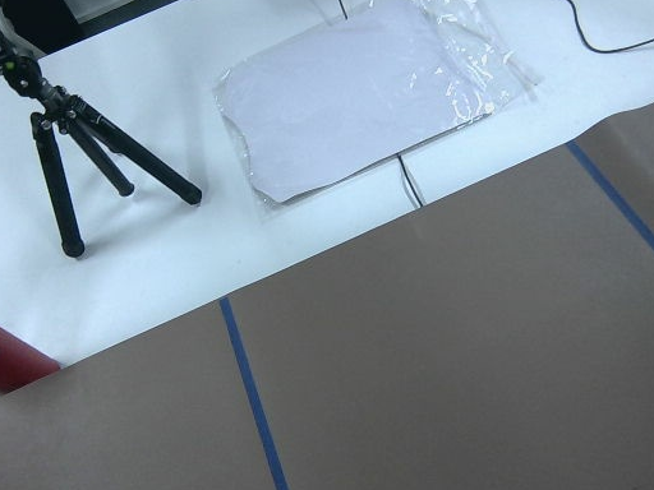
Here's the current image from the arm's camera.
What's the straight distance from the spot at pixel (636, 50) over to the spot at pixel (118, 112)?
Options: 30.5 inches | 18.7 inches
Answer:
30.5 inches
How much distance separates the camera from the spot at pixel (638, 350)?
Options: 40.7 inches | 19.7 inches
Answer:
19.7 inches
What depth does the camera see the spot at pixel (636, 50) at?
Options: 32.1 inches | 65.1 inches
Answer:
32.1 inches
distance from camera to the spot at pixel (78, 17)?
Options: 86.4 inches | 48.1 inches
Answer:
86.4 inches
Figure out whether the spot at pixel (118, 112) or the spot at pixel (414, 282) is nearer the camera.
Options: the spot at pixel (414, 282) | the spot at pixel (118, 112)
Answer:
the spot at pixel (414, 282)
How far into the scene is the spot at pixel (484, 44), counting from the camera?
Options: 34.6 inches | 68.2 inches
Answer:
34.6 inches
